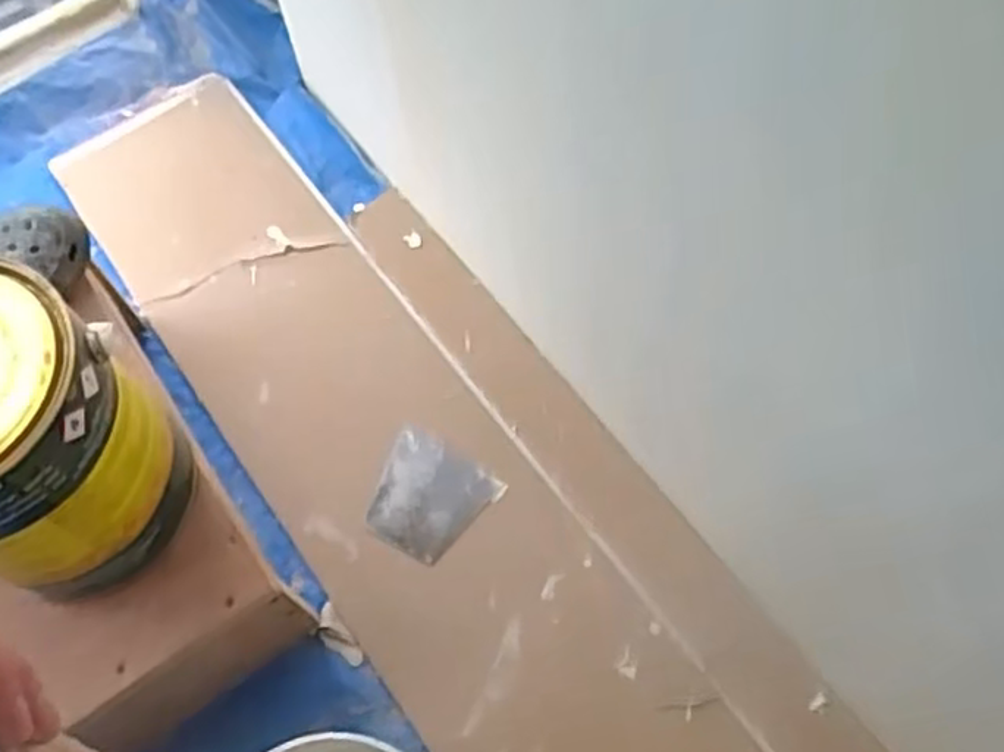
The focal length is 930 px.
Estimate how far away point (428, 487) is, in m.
0.855
